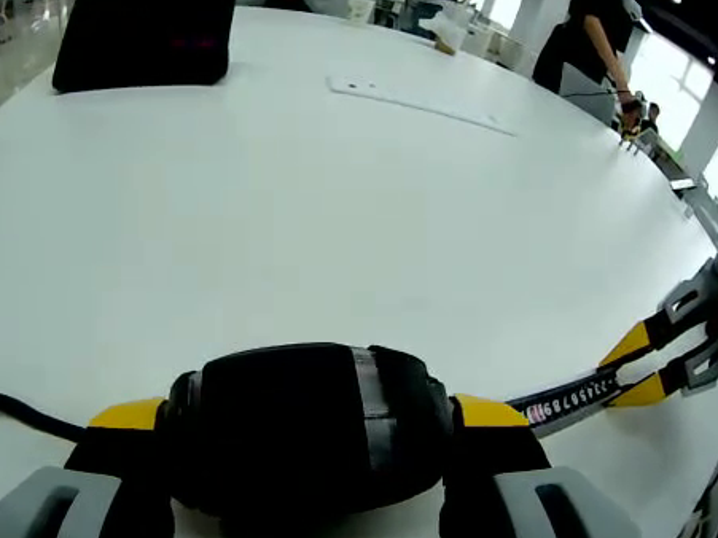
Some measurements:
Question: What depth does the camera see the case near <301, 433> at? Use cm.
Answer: ~6.4 centimeters

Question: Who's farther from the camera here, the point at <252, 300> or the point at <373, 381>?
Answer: The point at <252, 300>

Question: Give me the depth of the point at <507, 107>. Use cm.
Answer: ~58.0 centimeters

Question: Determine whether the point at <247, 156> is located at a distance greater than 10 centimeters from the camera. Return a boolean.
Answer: True

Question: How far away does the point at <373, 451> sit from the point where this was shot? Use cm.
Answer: ~6.6 centimeters

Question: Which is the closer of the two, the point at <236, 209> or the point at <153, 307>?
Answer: The point at <153, 307>

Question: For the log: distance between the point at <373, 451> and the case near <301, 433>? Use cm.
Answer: ~1.6 centimeters

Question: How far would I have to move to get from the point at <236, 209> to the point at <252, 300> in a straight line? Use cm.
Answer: ~7.3 centimeters

